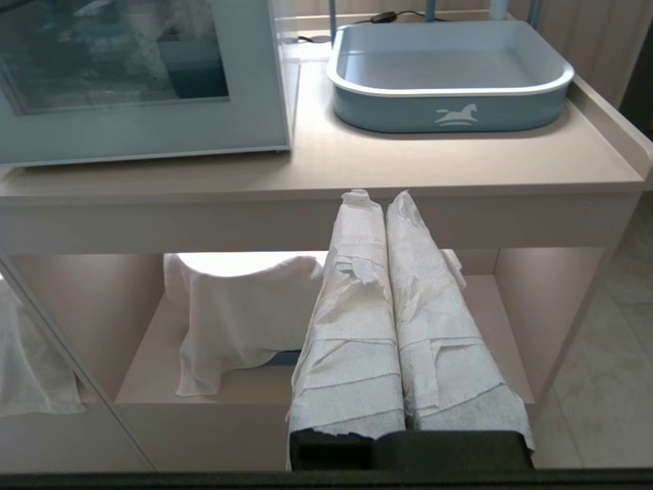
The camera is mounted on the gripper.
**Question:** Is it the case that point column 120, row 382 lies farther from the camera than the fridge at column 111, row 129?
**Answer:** yes

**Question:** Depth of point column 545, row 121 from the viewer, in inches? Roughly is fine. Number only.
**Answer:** 23

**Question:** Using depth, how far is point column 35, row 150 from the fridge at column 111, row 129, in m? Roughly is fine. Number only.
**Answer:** 0.10

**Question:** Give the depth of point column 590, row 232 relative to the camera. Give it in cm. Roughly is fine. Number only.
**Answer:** 55

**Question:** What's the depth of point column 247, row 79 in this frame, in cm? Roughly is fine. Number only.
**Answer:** 51

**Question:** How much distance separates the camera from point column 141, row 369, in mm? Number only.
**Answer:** 938

